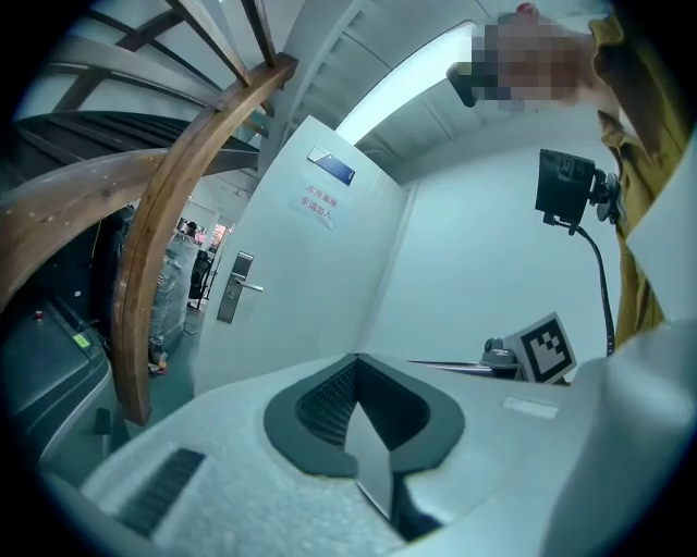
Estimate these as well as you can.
can see the lock plate = yes
point (439, 200) depth (from camera) (cm) = 89.9
depth at point (234, 205) (cm) = 305.4
